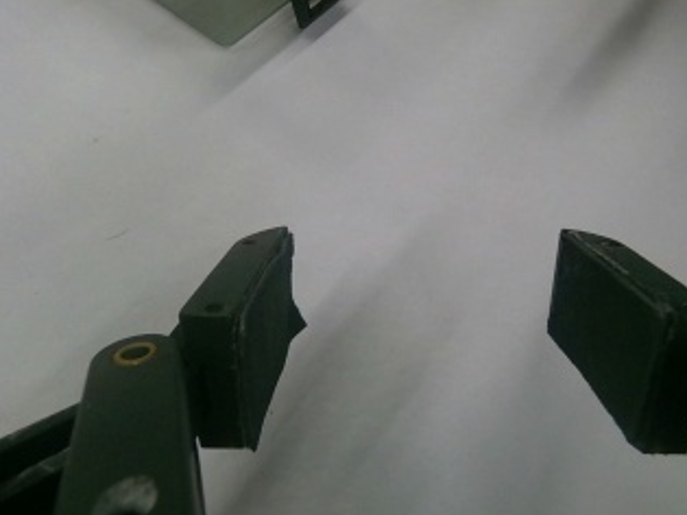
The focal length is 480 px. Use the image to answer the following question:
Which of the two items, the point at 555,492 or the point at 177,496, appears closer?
the point at 177,496

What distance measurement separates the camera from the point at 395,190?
15.2 centimetres

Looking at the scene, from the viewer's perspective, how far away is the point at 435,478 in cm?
11.9

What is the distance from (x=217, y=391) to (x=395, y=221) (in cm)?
8.9

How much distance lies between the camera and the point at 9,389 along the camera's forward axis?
0.122 meters

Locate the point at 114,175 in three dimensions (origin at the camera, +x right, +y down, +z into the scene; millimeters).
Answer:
(-69, -25, 148)

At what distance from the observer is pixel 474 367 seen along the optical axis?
0.430ft

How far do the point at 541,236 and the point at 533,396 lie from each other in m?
0.051

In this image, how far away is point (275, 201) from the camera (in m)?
0.148

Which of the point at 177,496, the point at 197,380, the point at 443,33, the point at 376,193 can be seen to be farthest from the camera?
the point at 443,33

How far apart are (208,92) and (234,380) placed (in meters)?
0.120

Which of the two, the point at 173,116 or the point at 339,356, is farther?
the point at 173,116

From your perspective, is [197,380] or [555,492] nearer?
[197,380]

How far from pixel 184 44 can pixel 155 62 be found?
0.012 metres

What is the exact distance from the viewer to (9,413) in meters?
0.120

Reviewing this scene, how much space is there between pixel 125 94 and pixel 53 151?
2.9 centimetres

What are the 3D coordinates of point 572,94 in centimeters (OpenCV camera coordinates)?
(8.7, -6.2, 17.4)

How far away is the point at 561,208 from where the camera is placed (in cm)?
15.4

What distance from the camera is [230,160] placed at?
0.500 ft

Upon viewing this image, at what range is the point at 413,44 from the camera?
0.179 m

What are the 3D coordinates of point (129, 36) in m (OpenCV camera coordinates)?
(-0.075, -0.077, 0.170)

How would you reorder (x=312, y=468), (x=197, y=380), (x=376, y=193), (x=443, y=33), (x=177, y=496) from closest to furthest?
(x=177, y=496)
(x=197, y=380)
(x=312, y=468)
(x=376, y=193)
(x=443, y=33)

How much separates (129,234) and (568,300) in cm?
11.8
